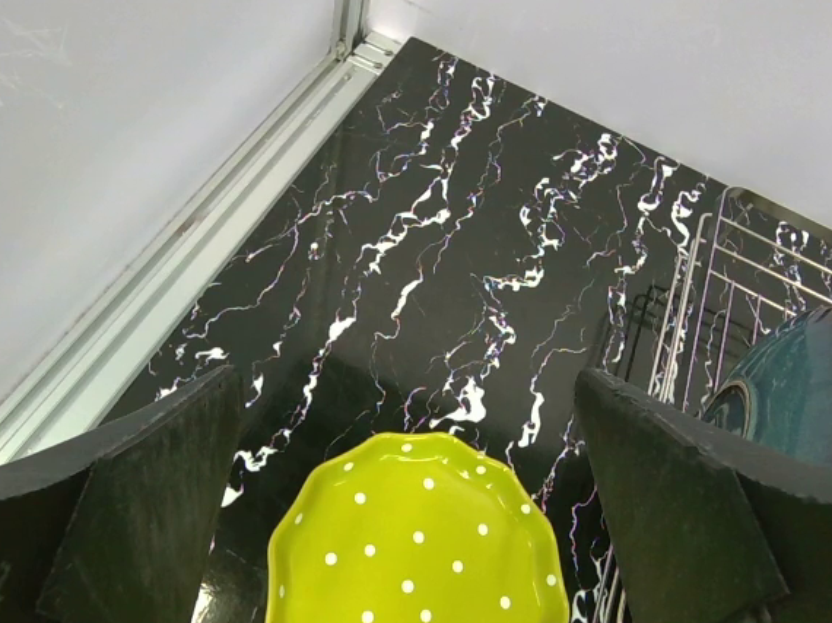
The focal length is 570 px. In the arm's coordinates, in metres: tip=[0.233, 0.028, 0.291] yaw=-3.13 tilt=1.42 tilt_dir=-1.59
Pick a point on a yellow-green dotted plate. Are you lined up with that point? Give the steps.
Yellow-green dotted plate: at (413, 547)
Going straight down, the gripper lands at: (336, 544)
Error right in the image ~ 0.051 m
Error up in the image ~ 0.000 m
Image right, in the arm's axes = (cos(yaw), sin(yaw)) = (cos(-3.13), sin(-3.13)) = (-1.000, -0.012)
Image up, in the arm's axes = (-sin(yaw), cos(yaw)) = (0.012, -1.000)
Move = error right * image right + error up * image up = 0.051 * (-1.000, -0.012) + 0.000 * (0.012, -1.000) = (-0.051, -0.001) m
New position = tip + move = (0.233, 0.028) + (-0.051, -0.001) = (0.182, 0.027) m
Length of the move = sqrt((-0.051)**2 + (-0.001)**2) = 0.051 m
Lined up (within 0.02 m)? 0.051 >= 0.02, so no
